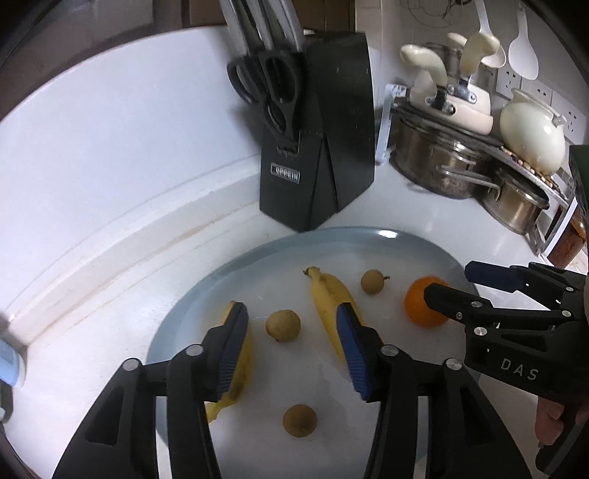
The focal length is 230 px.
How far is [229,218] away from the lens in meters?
0.293

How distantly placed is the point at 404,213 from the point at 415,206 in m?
0.036

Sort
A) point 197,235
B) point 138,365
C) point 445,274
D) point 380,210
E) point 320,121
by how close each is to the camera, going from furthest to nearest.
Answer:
point 380,210
point 197,235
point 445,274
point 320,121
point 138,365

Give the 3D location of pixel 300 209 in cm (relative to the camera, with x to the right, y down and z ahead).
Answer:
(0.9, -4.5, 24.8)

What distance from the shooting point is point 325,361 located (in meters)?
0.160

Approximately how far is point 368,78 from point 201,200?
0.244 m

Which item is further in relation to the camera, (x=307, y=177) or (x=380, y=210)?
(x=380, y=210)

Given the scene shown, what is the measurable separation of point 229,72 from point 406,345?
29.3cm

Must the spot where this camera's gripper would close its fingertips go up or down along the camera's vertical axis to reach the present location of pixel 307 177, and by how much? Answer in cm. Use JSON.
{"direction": "up", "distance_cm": 10.8}

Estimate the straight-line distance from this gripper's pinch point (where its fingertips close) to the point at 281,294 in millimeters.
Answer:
73

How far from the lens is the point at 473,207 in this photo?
32.4 cm

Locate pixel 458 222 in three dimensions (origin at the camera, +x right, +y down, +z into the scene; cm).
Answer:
(26.8, -4.5, 29.0)

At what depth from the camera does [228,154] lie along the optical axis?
0.861 ft

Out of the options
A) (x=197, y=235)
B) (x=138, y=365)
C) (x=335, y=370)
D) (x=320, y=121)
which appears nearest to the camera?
(x=138, y=365)

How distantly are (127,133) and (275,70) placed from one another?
15.7cm

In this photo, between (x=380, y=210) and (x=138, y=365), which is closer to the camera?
(x=138, y=365)

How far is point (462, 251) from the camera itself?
0.246 metres

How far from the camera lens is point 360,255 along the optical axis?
9.08 inches

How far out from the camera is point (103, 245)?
19.6cm

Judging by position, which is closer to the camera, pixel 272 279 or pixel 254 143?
pixel 272 279

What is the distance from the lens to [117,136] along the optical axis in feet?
0.508

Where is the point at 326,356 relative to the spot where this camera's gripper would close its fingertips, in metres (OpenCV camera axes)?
(0.028, 0.048, 0.032)

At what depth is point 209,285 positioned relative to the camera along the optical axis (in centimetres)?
19.0

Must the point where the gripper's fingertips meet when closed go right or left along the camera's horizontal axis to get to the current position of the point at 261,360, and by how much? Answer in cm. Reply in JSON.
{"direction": "left", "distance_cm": 2.3}

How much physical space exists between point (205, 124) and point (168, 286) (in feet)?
0.610

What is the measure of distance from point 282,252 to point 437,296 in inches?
5.71

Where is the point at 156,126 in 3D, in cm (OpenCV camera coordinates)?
(-14.1, -12.8, 17.9)
